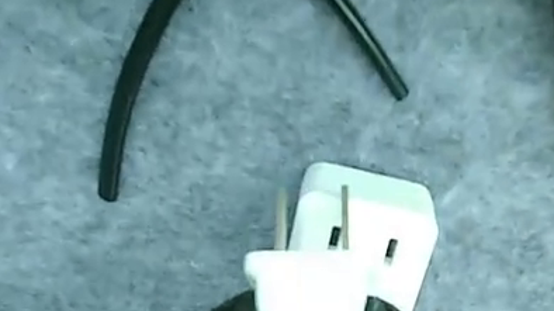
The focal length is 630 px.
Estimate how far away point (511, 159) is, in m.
0.139
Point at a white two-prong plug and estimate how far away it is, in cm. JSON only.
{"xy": [303, 284], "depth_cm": 12.0}
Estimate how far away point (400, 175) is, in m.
0.141
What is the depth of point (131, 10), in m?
0.124
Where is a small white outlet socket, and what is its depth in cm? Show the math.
Position in the image: (377, 218)
Opposite edges: (295, 211), (430, 254)
Span in pixels = √((430 − 295)² + (254 − 211)²) = 142 px
Actual span ≈ 3.0 cm
Depth = focal length × actual span / span in pixels = 630 × 3.0 / 142 = 13.3 cm
